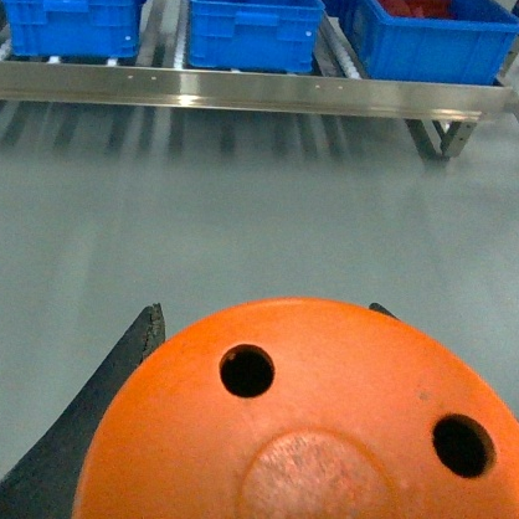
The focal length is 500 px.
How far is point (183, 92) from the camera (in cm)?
125.8
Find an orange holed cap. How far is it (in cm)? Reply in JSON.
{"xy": [283, 407], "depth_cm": 7.2}
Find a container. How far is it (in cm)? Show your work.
Position in the image: (265, 22)
Endpoints: (190, 12), (321, 19)
Span in pixels = √((321 - 190)² + (19 - 12)²) = 131 px
Real span ≈ 31.7 cm
Distance = focal length · real span / span in pixels = 500 · 31.7 / 131 = 121.0 cm
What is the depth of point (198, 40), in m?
1.23
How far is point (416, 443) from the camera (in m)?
0.07
